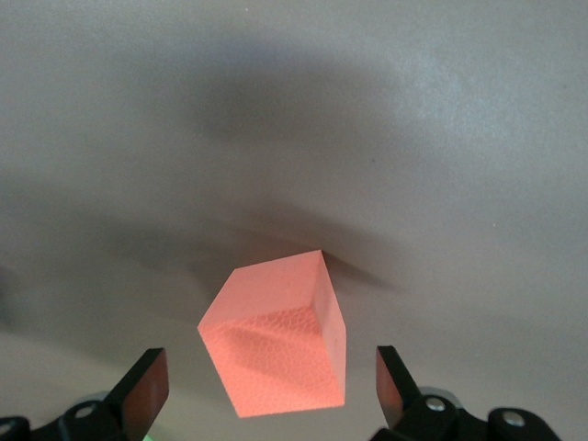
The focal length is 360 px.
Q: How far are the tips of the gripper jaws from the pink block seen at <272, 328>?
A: 11 millimeters.
